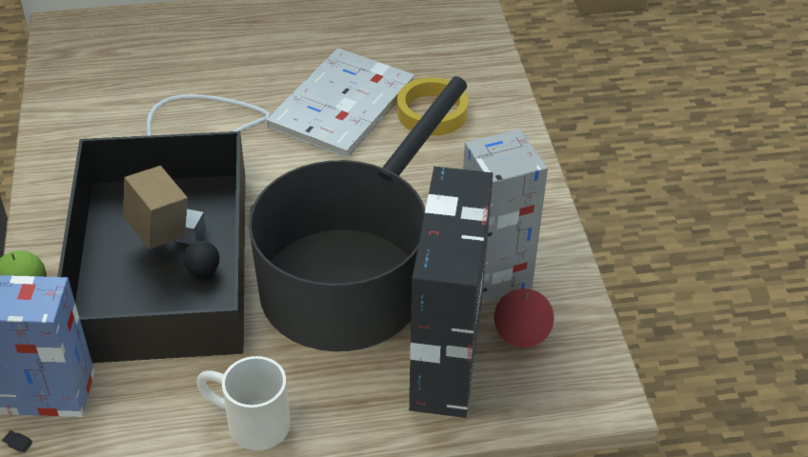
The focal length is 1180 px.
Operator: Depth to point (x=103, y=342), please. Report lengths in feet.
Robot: 4.2
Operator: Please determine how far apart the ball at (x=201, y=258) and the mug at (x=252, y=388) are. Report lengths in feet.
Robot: 0.6
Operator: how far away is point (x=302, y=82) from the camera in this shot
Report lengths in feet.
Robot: 5.5
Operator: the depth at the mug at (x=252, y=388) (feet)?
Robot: 4.1
